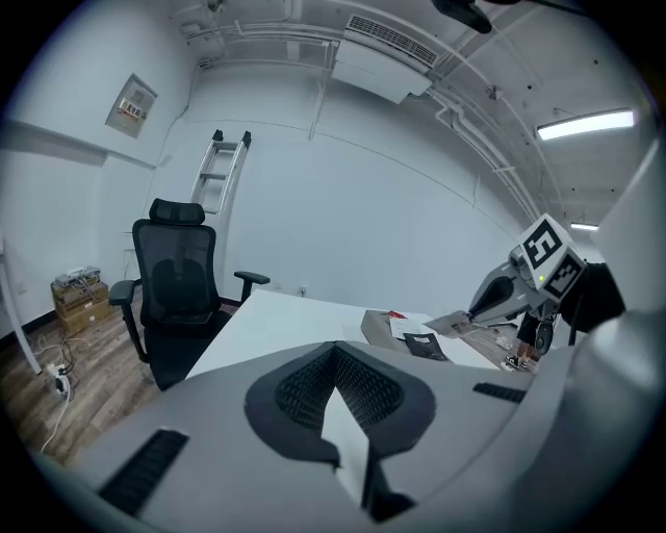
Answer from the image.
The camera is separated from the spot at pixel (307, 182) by 1.55 m.
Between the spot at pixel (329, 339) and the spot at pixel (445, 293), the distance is 2.51 m.
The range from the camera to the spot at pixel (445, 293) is 2.14 m.
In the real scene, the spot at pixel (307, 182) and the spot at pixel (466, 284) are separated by 2.91 m, point to point.
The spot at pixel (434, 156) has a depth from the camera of 1.73 m.
